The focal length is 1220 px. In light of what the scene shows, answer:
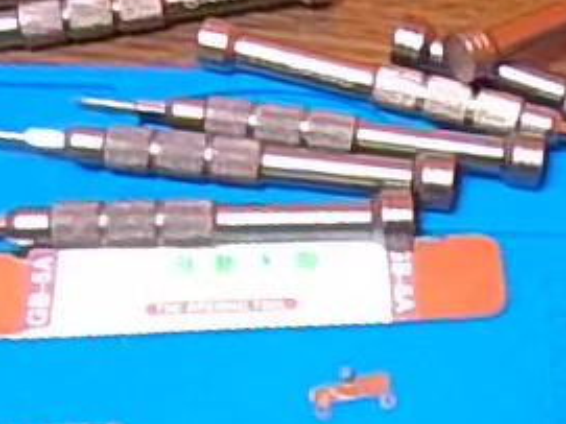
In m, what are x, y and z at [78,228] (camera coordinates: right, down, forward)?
(-0.042, 0.003, 0.253)

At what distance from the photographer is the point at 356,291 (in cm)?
25.1

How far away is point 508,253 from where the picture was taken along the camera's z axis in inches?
10.06

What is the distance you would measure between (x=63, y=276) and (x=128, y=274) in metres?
0.013

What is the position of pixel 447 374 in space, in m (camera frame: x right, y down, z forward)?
(0.033, 0.032, 0.242)

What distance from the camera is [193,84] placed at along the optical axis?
27.7 centimetres

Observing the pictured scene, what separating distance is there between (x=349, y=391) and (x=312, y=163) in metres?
0.050

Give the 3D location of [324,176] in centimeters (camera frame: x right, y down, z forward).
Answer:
(0.9, -0.8, 25.9)

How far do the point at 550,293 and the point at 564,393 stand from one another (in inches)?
0.87

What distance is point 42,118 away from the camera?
0.900ft

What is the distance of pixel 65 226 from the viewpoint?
253 mm

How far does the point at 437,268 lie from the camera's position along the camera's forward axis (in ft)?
0.832

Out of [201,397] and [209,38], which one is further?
[209,38]

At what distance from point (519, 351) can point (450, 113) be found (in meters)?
0.055

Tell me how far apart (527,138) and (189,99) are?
0.075 metres

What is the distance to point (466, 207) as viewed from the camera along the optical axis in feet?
0.852

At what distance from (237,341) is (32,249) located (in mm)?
48

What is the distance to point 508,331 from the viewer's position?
0.247 m

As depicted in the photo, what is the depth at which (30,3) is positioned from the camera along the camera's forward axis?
0.947 ft
